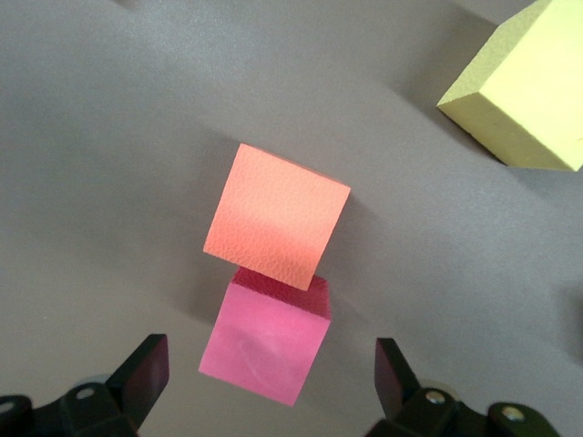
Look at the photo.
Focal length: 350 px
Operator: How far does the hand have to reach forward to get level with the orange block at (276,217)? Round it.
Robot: The along-axis distance from the fingertips to the orange block at (276,217) works out to 2 centimeters.
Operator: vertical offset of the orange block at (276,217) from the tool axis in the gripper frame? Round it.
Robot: The TCP, moving up or down in the tool frame to center on the orange block at (276,217), needs to go 6 centimeters up.
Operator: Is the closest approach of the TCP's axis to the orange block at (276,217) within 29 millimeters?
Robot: Nope
